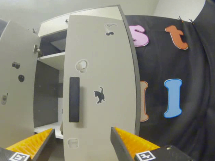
So which is further, pixel (119, 65) or the cabinet located at (54, 27)?
a: pixel (119, 65) b: the cabinet located at (54, 27)
b: the cabinet located at (54, 27)
So which is further, pixel (154, 156) or pixel (163, 125)?
a: pixel (163, 125) b: pixel (154, 156)
a: pixel (163, 125)
So which is further, pixel (73, 137) or pixel (162, 52)?
a: pixel (73, 137) b: pixel (162, 52)
b: pixel (162, 52)
How far is it from pixel (154, 156) over to the cabinet located at (54, 27)?
a: 1.406m b: 0.763m
b: 0.763m
distance from camera to pixel (22, 131)?
a: 0.357m b: 0.189m
a: 0.357m
Kindly provide the distance between pixel (119, 65) and pixel (162, 52).
a: 0.621m b: 1.193m
a: 0.621m
